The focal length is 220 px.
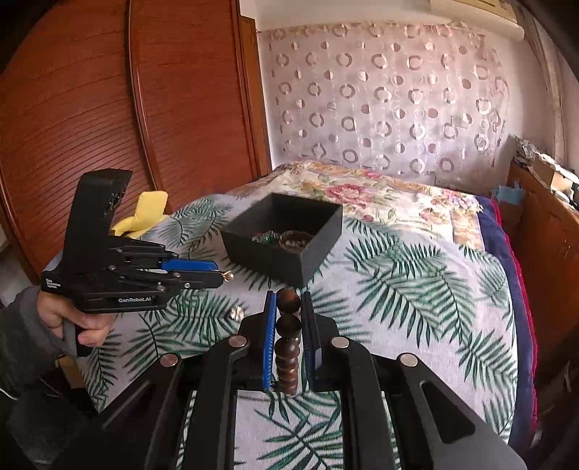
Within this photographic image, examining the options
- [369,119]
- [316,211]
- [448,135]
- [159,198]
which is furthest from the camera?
[369,119]

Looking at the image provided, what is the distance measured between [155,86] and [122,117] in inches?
7.99

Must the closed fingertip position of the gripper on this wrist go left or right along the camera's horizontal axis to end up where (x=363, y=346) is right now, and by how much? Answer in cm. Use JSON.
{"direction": "right", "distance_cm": 2.7}

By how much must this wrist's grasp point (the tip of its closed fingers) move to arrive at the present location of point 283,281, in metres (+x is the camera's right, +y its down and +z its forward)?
(-0.008, 0.011, 0.148)

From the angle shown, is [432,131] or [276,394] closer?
[276,394]

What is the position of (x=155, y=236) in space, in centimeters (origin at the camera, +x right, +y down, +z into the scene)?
(-28.2, -1.5, 41.4)

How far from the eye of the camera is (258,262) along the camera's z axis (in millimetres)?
282

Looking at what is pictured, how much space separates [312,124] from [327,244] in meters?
2.057

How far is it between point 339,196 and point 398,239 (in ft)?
2.672

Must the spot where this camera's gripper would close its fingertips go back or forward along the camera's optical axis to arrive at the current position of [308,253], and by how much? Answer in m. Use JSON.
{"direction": "forward", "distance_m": 0.120}

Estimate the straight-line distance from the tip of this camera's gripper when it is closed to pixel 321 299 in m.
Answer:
0.130

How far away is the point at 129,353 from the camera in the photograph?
197mm

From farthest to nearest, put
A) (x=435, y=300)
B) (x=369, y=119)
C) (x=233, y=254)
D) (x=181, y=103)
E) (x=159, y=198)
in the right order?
1. (x=369, y=119)
2. (x=181, y=103)
3. (x=159, y=198)
4. (x=233, y=254)
5. (x=435, y=300)

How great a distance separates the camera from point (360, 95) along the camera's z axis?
157.2 centimetres

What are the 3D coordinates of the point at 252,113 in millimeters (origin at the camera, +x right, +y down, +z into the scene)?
(-230, -841, 1252)

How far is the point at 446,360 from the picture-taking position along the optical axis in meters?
0.158

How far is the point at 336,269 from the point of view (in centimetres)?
28.8

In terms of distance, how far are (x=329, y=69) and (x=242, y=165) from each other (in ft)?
4.224

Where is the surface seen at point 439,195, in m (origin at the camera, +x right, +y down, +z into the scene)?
(0.872, -0.281, 1.046)

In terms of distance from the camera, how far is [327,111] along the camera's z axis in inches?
71.59

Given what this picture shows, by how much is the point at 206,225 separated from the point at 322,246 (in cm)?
25.5

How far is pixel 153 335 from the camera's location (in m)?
0.221

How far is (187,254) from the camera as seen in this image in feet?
1.148

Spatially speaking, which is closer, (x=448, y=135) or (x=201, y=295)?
(x=201, y=295)

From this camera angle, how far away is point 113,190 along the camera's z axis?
0.427 ft

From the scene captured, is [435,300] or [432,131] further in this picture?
[432,131]

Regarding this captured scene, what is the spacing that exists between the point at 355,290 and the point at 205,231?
0.973 ft
